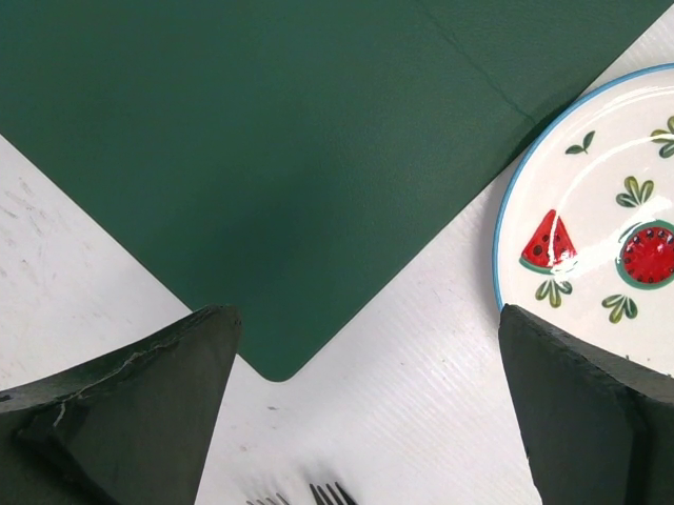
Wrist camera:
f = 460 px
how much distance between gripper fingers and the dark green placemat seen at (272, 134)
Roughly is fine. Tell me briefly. It measures 16 cm.
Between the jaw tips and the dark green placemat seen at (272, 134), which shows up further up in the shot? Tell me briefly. In the shot, the dark green placemat seen at (272, 134) appears further up.
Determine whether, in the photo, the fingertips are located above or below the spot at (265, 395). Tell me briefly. In the photo, the fingertips are above the spot at (265, 395).
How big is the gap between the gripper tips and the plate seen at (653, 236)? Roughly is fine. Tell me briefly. I'd put it at 21 cm.
